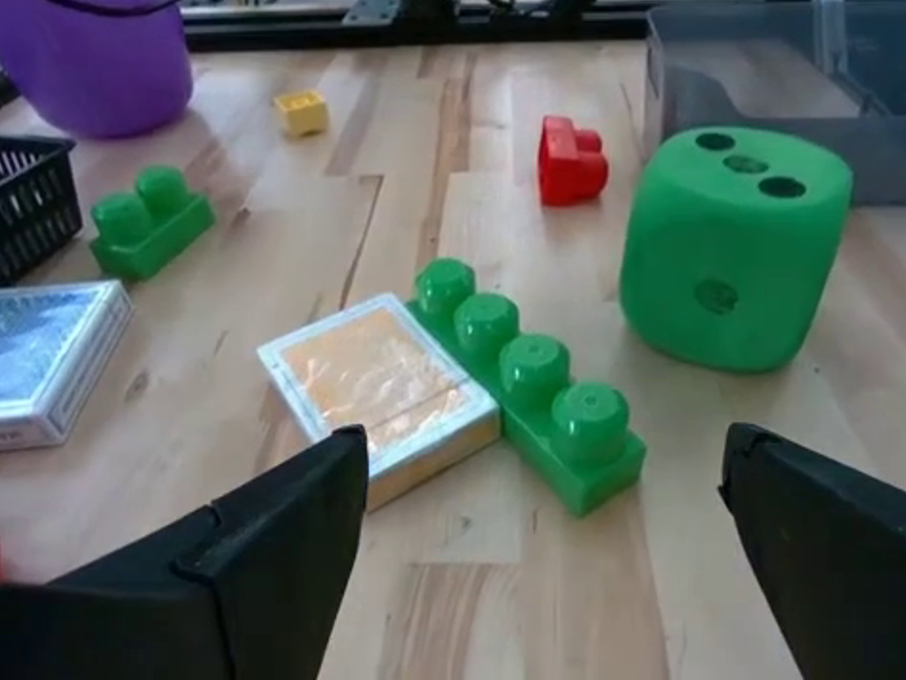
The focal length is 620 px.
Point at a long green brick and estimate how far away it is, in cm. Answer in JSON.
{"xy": [572, 438], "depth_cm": 21.0}
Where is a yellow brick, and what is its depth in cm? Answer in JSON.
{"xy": [301, 106], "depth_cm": 46.1}
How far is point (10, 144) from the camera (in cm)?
35.7
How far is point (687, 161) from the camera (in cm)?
25.0
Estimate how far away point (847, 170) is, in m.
0.24
